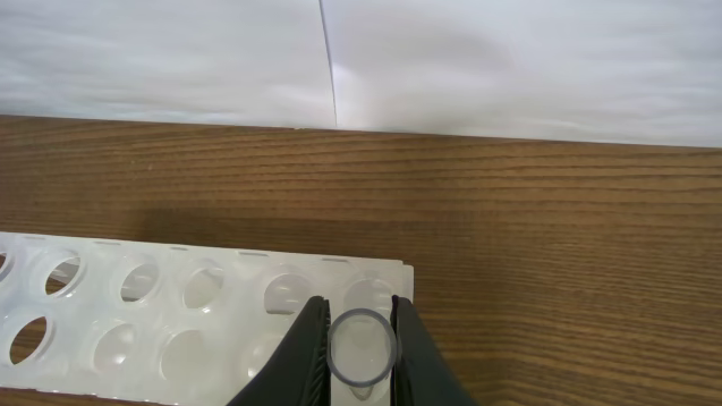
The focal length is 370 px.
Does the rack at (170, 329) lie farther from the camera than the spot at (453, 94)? No
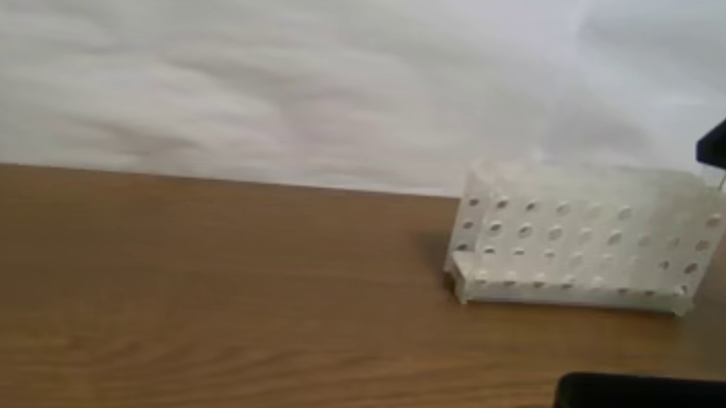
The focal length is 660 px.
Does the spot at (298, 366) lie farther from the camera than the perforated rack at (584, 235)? No
